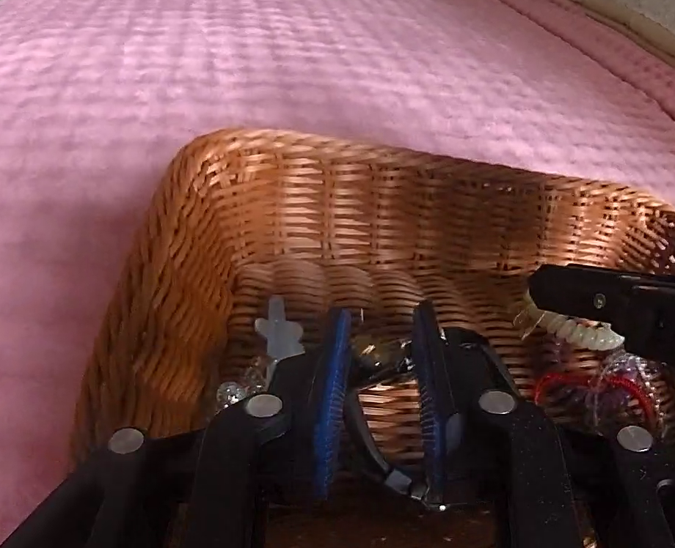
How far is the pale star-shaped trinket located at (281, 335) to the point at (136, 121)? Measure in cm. 21.5cm
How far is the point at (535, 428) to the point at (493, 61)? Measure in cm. 57.9cm
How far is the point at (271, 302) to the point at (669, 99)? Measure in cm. 78.3cm
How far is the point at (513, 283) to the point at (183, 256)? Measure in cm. 16.8cm
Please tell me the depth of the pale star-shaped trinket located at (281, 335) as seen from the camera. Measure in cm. 18.3cm
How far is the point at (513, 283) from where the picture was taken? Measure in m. 0.232m
